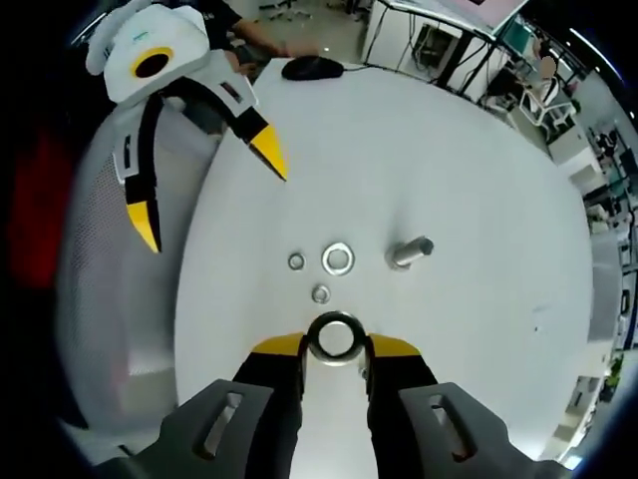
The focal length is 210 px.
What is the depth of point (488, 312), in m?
0.23
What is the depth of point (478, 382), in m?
0.20
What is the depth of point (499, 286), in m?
0.23
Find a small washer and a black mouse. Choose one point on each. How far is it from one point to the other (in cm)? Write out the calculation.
Small washer: pixel (337, 246), depth: about 23.0 cm
Black mouse: pixel (311, 67), depth: about 27.3 cm
Offset in the image plane: about 31.1 cm
Depth offset = 27.3 - 23.0 = 4.3 cm
Total distance = sqrt(offset in the image plane^2 + depth offset^2) = sqrt(31.1^2 + 4.3^2) = 31.4 cm
